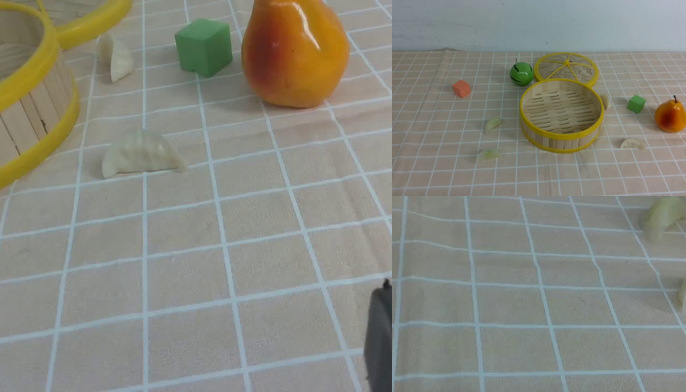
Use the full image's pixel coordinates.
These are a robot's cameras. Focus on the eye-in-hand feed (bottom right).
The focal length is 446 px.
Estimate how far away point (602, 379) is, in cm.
27.0
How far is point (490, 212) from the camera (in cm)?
37.9
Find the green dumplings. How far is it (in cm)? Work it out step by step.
Position in the image: (662, 217)
Opposite edges: (651, 205), (671, 226)
Size in pixels = √((671 - 651)² + (226 - 205)²) = 29 px
True size ≈ 2.8 cm
Depth = focal length · true size / size in pixels = 446 · 2.8 / 29 = 43.1 cm
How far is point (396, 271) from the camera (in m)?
0.30
